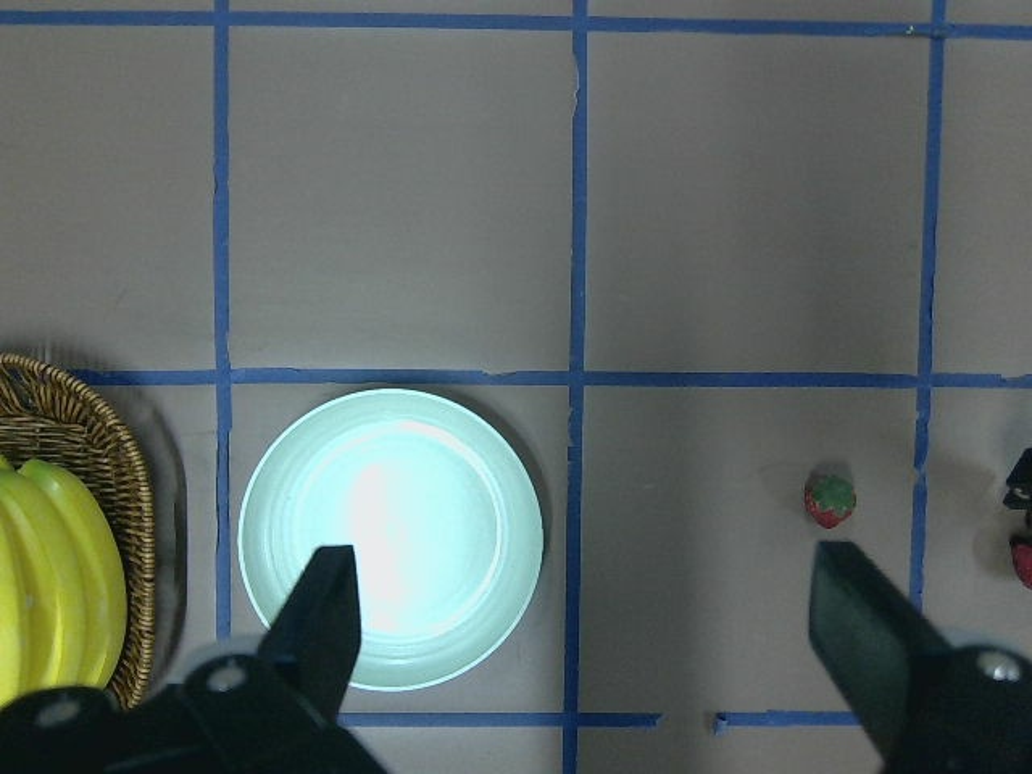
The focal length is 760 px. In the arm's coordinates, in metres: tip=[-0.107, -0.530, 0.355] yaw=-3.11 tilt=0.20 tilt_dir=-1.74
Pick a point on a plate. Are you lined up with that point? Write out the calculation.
Plate: at (395, 474)
Spot straight below the gripper: (538, 433)
Gap right in the image: about -0.096 m
Gap up in the image: about -0.026 m
Image right, in the arm's axes = (cos(yaw), sin(yaw)) = (cos(-3.11), sin(-3.11)) = (-1.000, -0.032)
Image up, in the arm's axes = (-sin(yaw), cos(yaw)) = (0.032, -1.000)
Move = gap right * image right + gap up * image up = -0.096 * (-1.000, -0.032) + (-0.026) * (0.032, -1.000) = (0.095, 0.029) m
New position = tip + move = (-0.107, -0.530) + (0.095, 0.029) = (-0.012, -0.501) m
Distance to move = sqrt(0.095^2 + 0.029^2) = 0.099 m
Lined up (within 0.02 m)? 0.099 >= 0.02, so no
